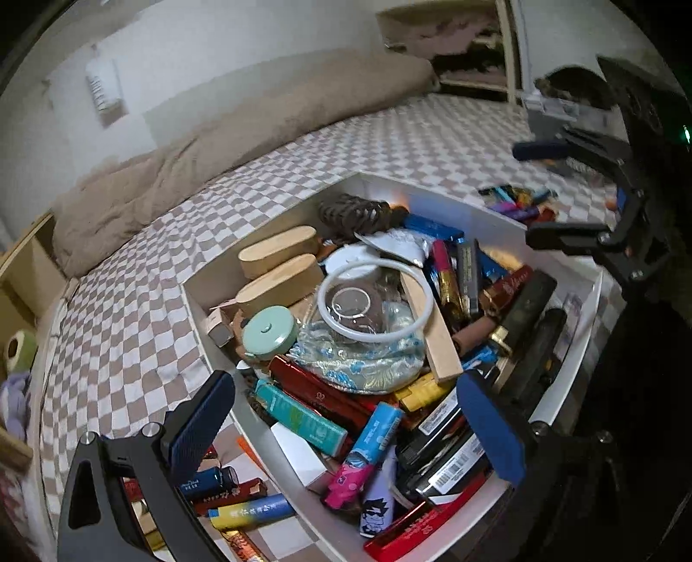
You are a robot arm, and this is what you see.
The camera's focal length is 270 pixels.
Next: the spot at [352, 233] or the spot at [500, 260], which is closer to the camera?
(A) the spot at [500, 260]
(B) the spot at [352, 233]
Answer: (A)
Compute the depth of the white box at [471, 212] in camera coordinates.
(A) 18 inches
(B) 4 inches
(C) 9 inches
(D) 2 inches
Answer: (C)
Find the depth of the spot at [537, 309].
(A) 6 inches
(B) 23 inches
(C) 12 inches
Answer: (A)
